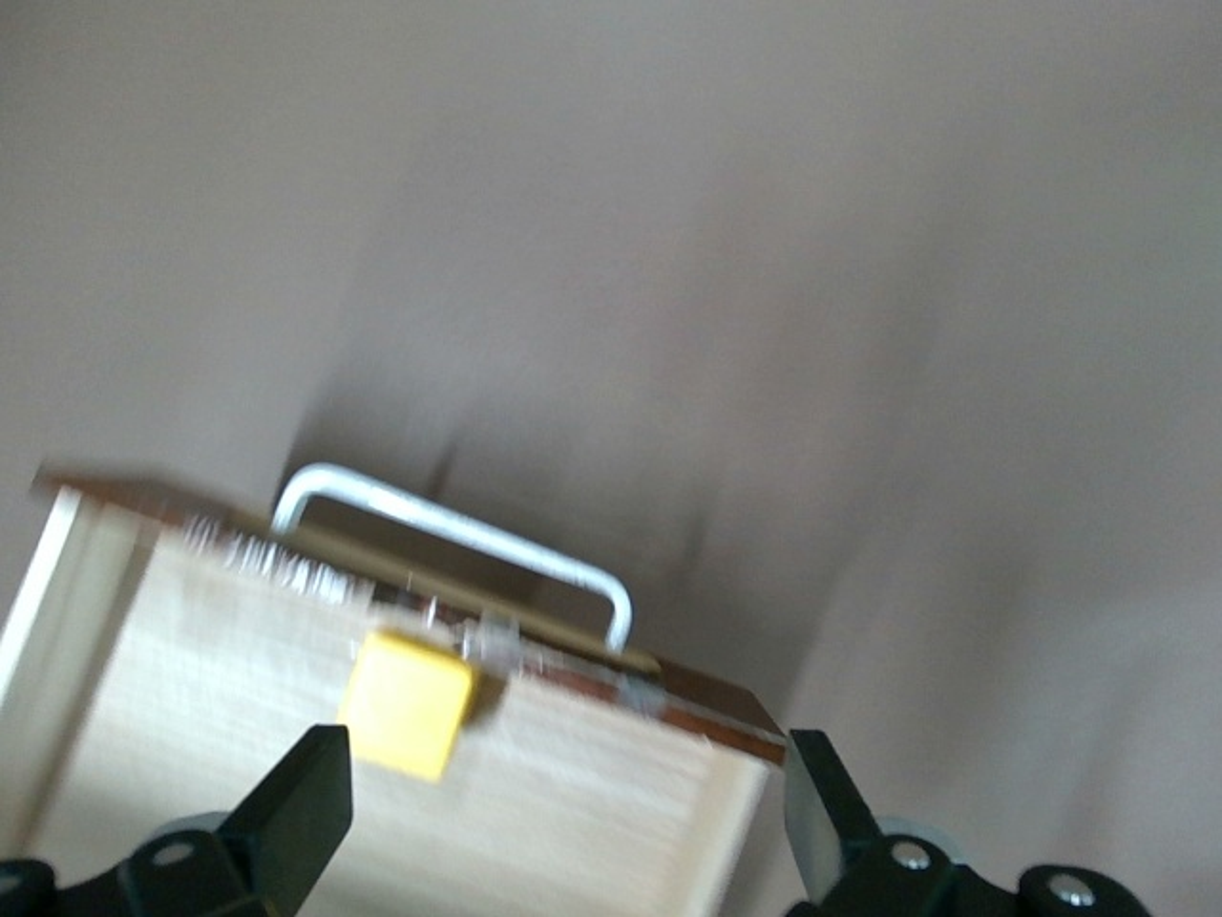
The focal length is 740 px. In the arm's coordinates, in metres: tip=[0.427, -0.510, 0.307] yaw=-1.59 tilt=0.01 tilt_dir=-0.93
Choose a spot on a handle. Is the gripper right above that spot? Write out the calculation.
Handle: at (333, 482)
Where the gripper would land: (596, 525)
Offset right in the picture ≈ -0.126 m
Offset up in the picture ≈ 0.042 m
Picture right, in the arm's axes = (cos(yaw), sin(yaw)) = (cos(-1.59), sin(-1.59)) = (-0.019, -1.000)
Picture up, in the arm's axes = (-sin(yaw), cos(yaw)) = (1.000, -0.019)
Move = offset right × picture right + offset up × picture up = -0.126 × (-0.019, -1.000) + 0.042 × (1.000, -0.019) = (0.044, 0.125) m
Goal = tip + move = (0.427, -0.510) + (0.044, 0.125) = (0.471, -0.385) m
Distance to move = √(0.044² + 0.125²) = 0.133 m
Lined up (within 0.02 m)? 0.133 ≥ 0.02, so no
